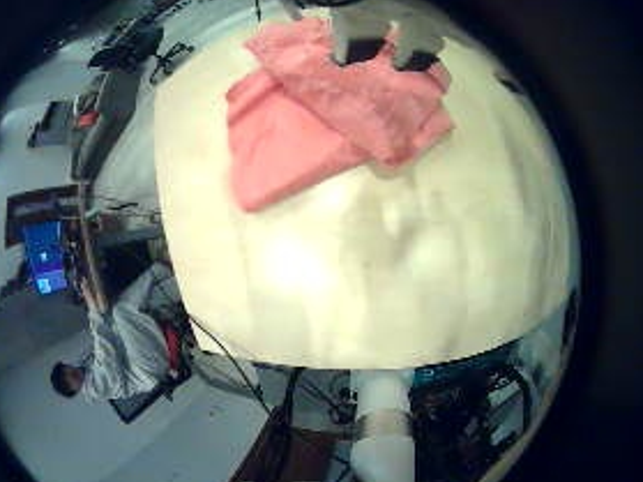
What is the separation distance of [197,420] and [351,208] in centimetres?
208.3

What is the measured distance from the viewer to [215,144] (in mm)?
252

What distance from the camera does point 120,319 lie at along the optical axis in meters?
0.41

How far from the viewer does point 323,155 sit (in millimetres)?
214

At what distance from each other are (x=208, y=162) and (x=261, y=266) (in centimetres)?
21.4

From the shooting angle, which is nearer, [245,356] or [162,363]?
[245,356]

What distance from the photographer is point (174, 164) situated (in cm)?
26.7

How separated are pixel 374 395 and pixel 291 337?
17.4 cm

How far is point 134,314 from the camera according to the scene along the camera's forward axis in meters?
0.49

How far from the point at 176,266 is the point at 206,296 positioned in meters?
0.11

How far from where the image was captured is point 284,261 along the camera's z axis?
0.844 feet

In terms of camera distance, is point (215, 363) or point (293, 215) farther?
point (215, 363)

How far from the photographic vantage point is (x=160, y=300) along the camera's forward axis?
2.175 ft

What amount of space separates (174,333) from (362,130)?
3.989ft

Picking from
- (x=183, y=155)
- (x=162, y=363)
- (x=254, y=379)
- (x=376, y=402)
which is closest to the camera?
(x=376, y=402)

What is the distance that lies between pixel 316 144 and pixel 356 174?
0.209 ft

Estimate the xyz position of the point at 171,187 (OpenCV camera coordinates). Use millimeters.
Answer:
(-305, -130, 274)

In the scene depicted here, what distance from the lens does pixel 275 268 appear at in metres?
0.26

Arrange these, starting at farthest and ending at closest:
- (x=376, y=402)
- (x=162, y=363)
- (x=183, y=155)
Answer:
1. (x=162, y=363)
2. (x=183, y=155)
3. (x=376, y=402)

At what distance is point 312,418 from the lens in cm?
51.0

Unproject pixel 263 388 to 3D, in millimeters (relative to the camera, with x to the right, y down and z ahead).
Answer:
(-191, 577, 495)

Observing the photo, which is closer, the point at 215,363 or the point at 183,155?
the point at 183,155

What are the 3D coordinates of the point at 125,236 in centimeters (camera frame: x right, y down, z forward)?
(-109.3, -8.6, 58.0)
